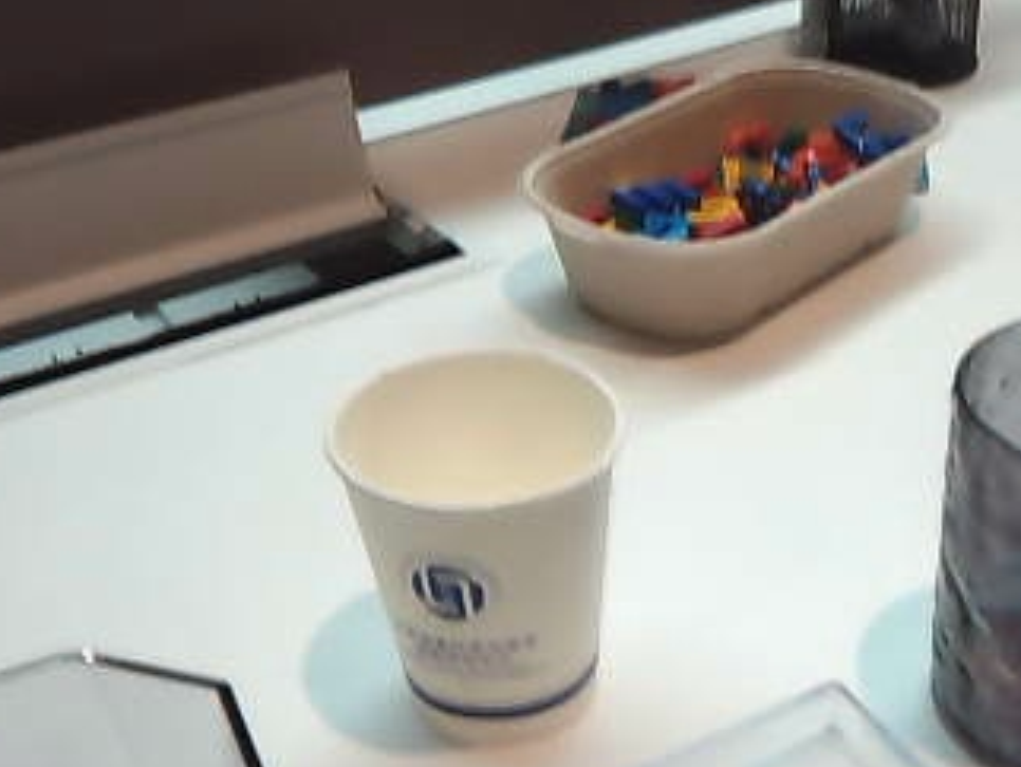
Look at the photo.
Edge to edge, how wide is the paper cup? 6.1 centimeters
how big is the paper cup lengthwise 9.5 centimeters
